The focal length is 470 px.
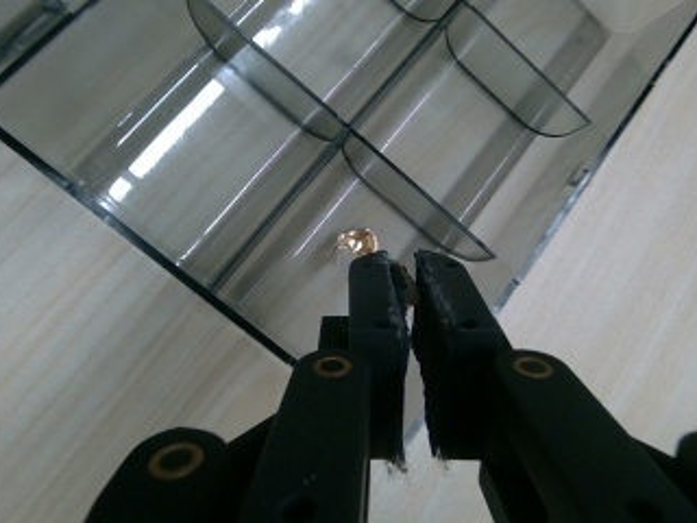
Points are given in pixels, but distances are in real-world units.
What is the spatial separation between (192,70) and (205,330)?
0.08 m

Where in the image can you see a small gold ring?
(358, 238)

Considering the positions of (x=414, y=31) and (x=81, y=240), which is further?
(x=414, y=31)

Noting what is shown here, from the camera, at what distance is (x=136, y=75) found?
149 mm

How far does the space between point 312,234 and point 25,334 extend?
9.0 centimetres

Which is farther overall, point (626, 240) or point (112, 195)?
point (626, 240)

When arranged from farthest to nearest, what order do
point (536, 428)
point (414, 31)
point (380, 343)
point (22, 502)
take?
1. point (414, 31)
2. point (22, 502)
3. point (380, 343)
4. point (536, 428)

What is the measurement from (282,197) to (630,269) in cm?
14.1

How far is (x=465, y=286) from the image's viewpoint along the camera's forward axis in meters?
0.09

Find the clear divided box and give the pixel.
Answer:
(227, 131)

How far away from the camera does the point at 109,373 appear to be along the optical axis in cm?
14.3

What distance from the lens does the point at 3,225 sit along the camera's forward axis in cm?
14.0

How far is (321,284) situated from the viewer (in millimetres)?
158

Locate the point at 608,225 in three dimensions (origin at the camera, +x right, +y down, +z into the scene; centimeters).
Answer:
(10.5, -1.4, 18.7)

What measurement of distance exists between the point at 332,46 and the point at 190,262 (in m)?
0.09

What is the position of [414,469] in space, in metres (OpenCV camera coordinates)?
(0.023, 0.071, 0.160)

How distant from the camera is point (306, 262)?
15.8 centimetres

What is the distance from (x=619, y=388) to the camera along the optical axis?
18.1 centimetres

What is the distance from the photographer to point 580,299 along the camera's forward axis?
0.18 meters
